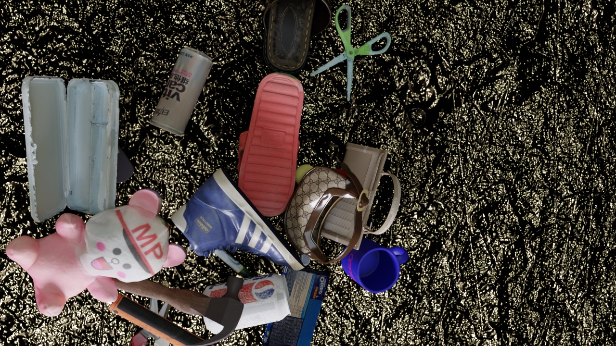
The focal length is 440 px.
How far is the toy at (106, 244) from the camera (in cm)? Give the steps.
Edges: (34, 290), (167, 223)
Actual size ~ 21.4 cm
Size in pixels = sqrt((167 - 34)**2 + (290 - 223)**2) = 149 px
Distance from the camera = focal length * actual size / size in pixels = 440 * 21.4 / 149 = 63.2 cm
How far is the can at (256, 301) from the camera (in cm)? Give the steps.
Edges: (203, 319), (289, 302)
Actual size ~ 14.5 cm
Size in pixels = sqrt((289 - 203)**2 + (319 - 302)**2) = 88 px
Distance from the camera = focal length * actual size / size in pixels = 440 * 14.5 / 88 = 72.5 cm
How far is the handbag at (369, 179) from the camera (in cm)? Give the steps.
Edges: (374, 148), (346, 245)
Actual size ~ 16.6 cm
Size in pixels = sqrt((374 - 346)**2 + (245 - 148)**2) = 101 px
Distance from the camera = focal length * actual size / size in pixels = 440 * 16.6 / 101 = 72.3 cm
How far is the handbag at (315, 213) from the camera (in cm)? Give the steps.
Edges: (325, 166), (325, 263)
Actual size ~ 15.8 cm
Size in pixels = 263 - 166 = 97 px
Distance from the camera = focal length * actual size / size in pixels = 440 * 15.8 / 97 = 71.7 cm
